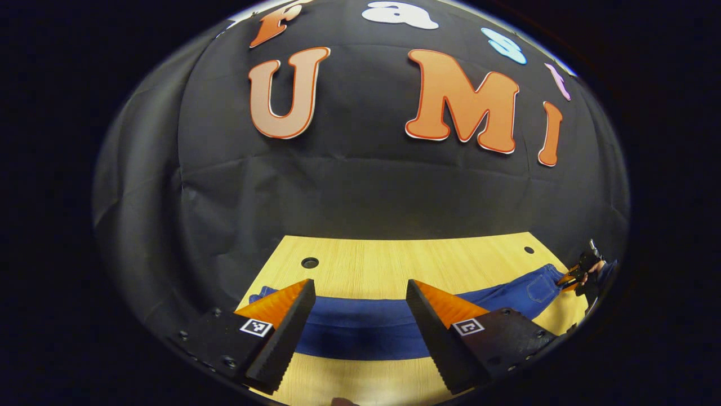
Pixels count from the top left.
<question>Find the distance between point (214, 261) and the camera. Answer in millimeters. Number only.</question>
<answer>515</answer>
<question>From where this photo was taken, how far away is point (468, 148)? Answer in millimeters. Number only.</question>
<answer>343</answer>
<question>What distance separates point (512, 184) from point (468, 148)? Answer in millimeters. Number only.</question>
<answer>220</answer>
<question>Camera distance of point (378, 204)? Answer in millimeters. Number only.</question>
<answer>433</answer>
